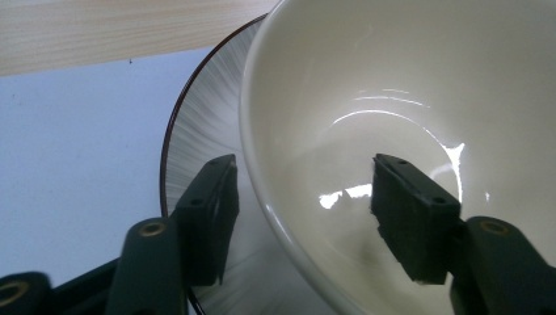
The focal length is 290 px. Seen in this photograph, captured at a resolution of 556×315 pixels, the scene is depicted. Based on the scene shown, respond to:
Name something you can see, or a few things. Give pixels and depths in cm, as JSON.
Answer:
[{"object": "round white saucer", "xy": [203, 131], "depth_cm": 11.9}, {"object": "glossy cream ceramic bowl", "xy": [407, 84], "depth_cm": 14.4}]

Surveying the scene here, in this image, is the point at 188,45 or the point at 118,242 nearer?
the point at 118,242

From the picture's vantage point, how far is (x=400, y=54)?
0.140m

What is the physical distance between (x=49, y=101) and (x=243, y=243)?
12.2cm

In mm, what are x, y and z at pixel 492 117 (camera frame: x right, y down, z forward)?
(104, -20, 137)

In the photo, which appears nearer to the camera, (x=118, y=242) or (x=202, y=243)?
(x=202, y=243)

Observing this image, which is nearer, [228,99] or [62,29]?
[228,99]

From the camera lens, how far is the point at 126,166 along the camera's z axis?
13.3 centimetres

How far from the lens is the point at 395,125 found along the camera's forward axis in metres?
0.143

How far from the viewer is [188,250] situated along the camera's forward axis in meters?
0.068

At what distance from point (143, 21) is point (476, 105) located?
212mm

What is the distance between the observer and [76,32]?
189 millimetres

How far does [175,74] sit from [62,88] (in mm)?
57

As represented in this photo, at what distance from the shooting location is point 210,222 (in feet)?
0.222

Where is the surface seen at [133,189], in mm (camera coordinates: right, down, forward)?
(-66, 14, 129)

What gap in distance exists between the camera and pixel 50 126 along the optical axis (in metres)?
0.137

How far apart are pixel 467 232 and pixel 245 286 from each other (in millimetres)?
78

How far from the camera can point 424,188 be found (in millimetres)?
74
